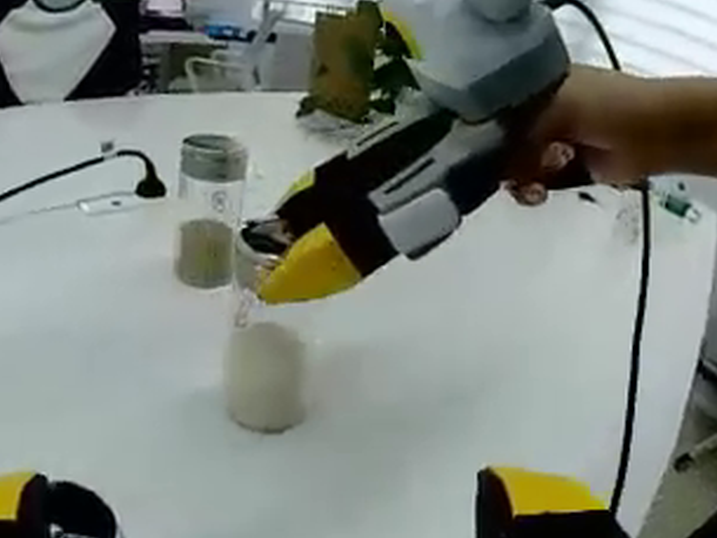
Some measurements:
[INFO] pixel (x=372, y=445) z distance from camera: 30.0 cm
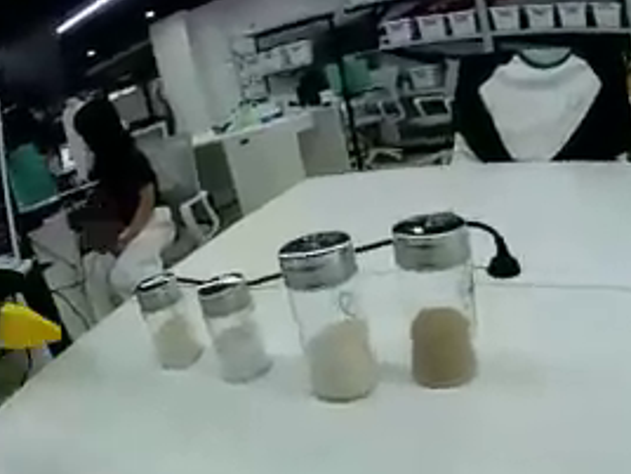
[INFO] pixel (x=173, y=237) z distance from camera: 221.9 cm
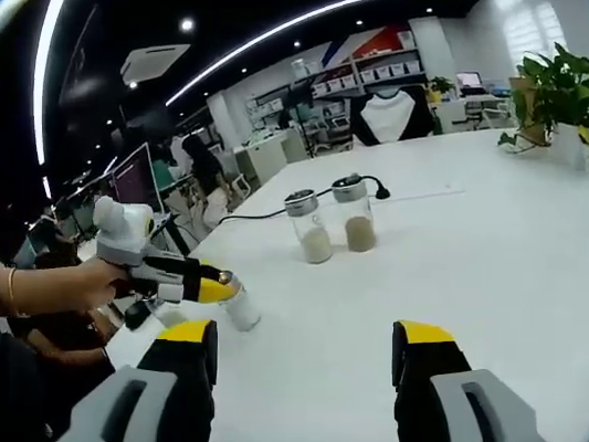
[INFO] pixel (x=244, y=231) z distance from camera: 65.3 cm
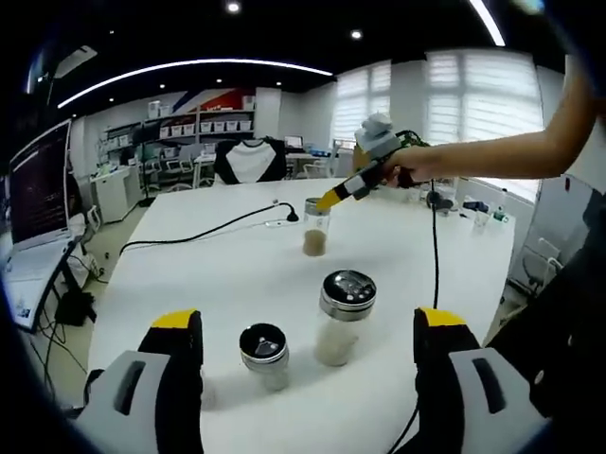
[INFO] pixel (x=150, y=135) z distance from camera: 232.3 cm
